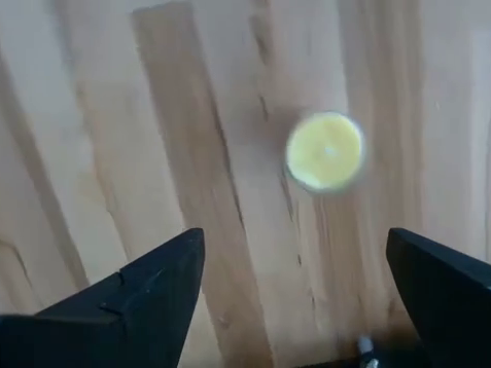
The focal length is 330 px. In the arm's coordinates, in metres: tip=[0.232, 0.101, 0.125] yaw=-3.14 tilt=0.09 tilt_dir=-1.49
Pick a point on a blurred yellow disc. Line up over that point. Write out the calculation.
Blurred yellow disc: pixel (324, 152)
Spot straight below the gripper: (289, 168)
Offset right in the picture ≈ 0.021 m
Offset up in the picture ≈ 0.010 m
Picture right, in the arm's axes = (cos(yaw), sin(yaw)) = (cos(-3.14), sin(-3.14)) = (-1.000, -0.002)
Picture up, in the arm's axes = (-sin(yaw), cos(yaw)) = (0.002, -1.000)
Move = offset right * picture right + offset up * picture up = 0.021 * (-1.000, -0.002) + 0.010 * (0.002, -1.000) = (-0.021, -0.010) m
Target = tip + move = (0.232, 0.101) + (-0.021, -0.010) = (0.211, 0.091) m
Distance to move = sqrt((-0.021)^2 + (-0.010)^2) = 0.023 m
Lined up to begin with (within 0.02 m)? 0.023 >= 0.02, so no
